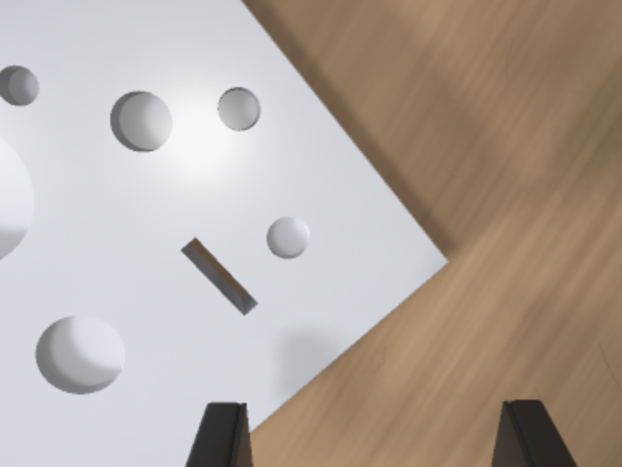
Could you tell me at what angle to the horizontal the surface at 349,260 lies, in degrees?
0
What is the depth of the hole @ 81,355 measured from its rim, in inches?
0.2
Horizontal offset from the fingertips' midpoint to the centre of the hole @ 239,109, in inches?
3.3
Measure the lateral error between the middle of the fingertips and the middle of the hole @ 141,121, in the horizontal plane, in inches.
3.6
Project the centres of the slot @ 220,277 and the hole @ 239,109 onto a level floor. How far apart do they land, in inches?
1.9
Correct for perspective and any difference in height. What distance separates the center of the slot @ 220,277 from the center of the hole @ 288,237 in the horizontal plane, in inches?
0.9
